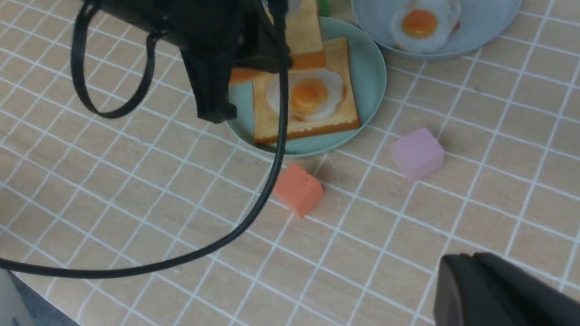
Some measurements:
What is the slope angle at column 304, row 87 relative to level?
2 degrees
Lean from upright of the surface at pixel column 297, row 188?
88 degrees
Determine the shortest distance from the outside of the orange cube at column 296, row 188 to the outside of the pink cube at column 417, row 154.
74 millimeters
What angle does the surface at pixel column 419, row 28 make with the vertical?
77 degrees
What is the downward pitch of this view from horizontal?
60 degrees
